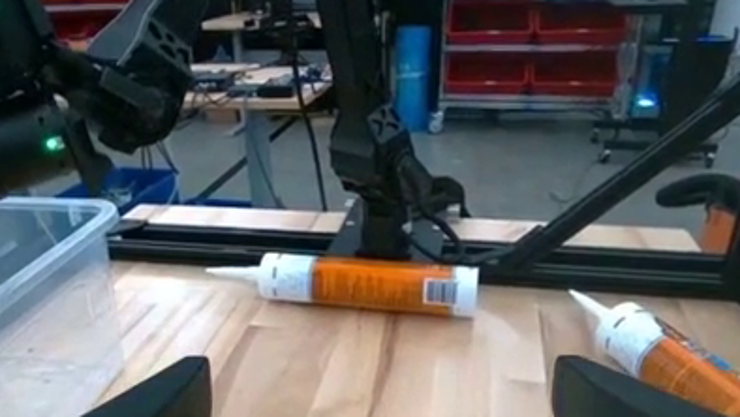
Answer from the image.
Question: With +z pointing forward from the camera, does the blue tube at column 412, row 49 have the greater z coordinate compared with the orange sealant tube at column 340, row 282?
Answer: Yes.

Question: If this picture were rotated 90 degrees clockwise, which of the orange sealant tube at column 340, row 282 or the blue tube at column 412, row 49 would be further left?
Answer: The orange sealant tube.

